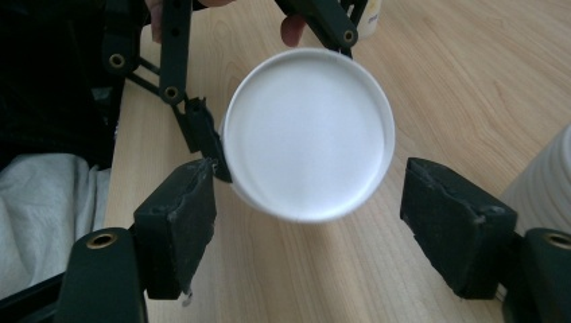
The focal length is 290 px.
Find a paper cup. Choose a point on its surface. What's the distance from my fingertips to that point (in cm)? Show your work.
Where the fingertips would meet: at (308, 178), depth ≈ 11.2 cm
Paper cup: at (307, 131), depth ≈ 13.5 cm
Ahead = object depth - fingertip depth = 13.5 - 11.2 = 2.3 cm
Right of the fingertips ≈ 0.2 cm
Down from the fingertips ≈ -2.0 cm
Straight-line distance = √(ahead² + right² + down²) = √(2.3² + 0.2² + (-2.0)²) = 3.1 cm
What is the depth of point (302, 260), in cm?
19.2
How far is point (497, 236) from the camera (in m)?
0.064
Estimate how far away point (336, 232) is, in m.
0.200
